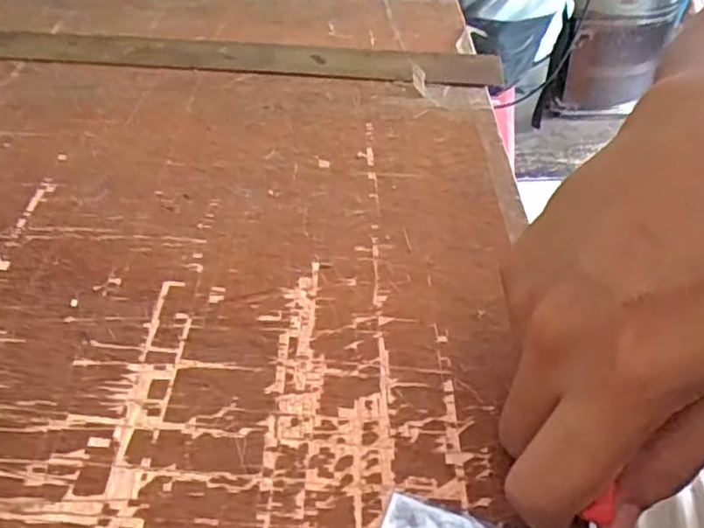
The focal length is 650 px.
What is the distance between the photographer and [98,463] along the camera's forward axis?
0.226 metres

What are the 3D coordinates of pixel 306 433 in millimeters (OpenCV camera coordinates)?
(-17, 63, 241)

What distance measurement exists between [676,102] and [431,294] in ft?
0.412

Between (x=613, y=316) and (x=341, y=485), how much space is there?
10.7 cm

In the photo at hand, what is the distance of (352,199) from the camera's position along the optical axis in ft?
1.148

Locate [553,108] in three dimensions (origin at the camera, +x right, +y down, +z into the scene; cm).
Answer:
(68.1, -52.6, 223.8)

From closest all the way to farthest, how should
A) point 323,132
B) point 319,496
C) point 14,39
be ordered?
point 319,496 < point 323,132 < point 14,39

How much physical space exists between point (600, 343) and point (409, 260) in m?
0.137

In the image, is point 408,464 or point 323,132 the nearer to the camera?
point 408,464

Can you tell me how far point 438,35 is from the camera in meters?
0.533

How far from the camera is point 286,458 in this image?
0.233m

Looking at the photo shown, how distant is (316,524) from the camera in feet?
0.707

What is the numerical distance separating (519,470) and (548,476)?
1.1cm

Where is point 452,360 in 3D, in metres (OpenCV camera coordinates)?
(0.042, 0.040, 0.271)

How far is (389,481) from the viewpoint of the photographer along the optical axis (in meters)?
0.229

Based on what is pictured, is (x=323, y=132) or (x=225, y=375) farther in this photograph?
(x=323, y=132)

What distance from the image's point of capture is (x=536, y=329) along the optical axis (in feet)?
0.668

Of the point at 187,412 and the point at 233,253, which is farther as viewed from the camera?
the point at 233,253

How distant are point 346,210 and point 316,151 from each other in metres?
0.059

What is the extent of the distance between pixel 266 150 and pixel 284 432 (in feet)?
0.638

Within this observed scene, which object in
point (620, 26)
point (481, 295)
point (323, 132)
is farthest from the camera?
point (620, 26)

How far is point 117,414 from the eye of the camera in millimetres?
242

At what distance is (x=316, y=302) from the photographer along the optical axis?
0.292 metres
